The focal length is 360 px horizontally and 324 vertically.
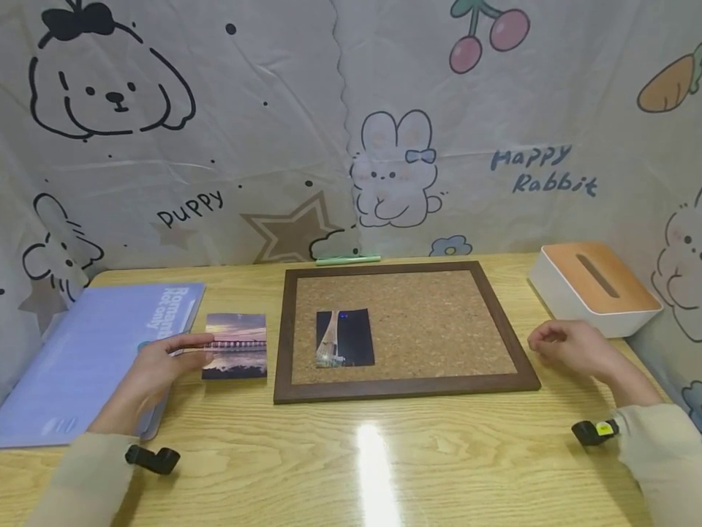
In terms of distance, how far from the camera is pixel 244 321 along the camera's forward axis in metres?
0.588

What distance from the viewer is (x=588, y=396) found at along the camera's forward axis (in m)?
0.539

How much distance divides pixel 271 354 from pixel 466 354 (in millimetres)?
318

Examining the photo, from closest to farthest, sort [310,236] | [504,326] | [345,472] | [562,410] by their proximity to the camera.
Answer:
[345,472] < [562,410] < [504,326] < [310,236]

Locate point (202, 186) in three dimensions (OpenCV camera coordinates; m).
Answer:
(-0.262, -0.150, 0.629)

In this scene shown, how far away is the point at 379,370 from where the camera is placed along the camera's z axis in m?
0.565

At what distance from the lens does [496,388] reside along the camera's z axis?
54.8 centimetres

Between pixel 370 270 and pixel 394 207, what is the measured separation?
6.14 inches

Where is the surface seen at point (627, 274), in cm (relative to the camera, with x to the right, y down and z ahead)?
(45.9, 2.0, 60.8)

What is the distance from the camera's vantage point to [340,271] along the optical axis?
744 mm

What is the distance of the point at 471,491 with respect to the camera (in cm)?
45.0

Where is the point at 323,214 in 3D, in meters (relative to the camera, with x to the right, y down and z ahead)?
(-0.053, -0.105, 0.695)

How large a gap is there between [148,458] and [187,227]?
1.457ft

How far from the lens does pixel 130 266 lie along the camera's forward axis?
76.1 centimetres

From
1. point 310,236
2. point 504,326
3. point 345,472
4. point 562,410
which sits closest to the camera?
point 345,472

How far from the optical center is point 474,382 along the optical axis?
1.813 ft

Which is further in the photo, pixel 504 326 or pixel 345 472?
pixel 504 326

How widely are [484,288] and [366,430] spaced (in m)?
0.369

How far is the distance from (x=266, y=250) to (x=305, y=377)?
12.47 inches

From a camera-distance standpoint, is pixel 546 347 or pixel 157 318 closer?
pixel 546 347

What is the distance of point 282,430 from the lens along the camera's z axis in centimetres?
50.4

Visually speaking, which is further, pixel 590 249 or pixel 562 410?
pixel 590 249

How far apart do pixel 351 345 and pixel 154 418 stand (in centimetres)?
31.0
